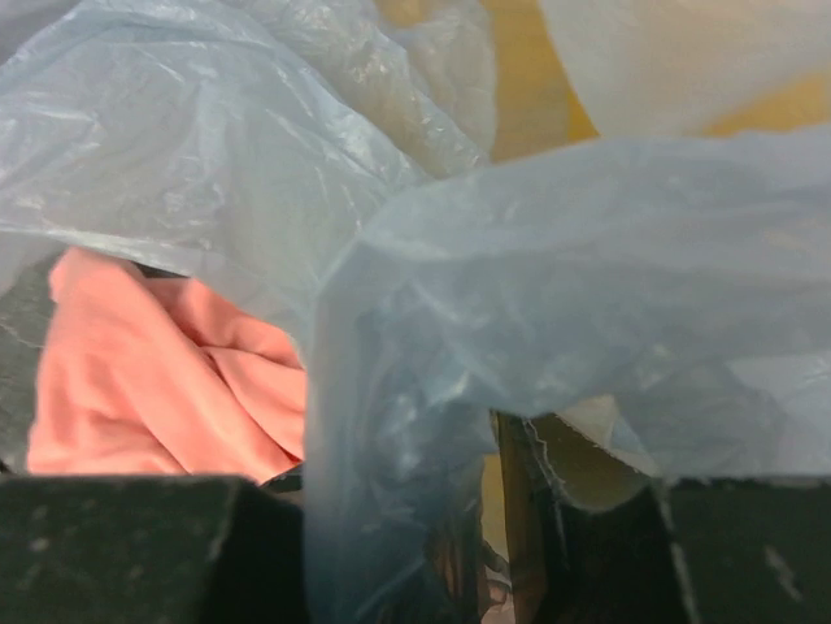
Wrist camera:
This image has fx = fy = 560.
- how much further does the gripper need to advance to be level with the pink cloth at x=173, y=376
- 12 cm.
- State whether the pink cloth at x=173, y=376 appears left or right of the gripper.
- Left.
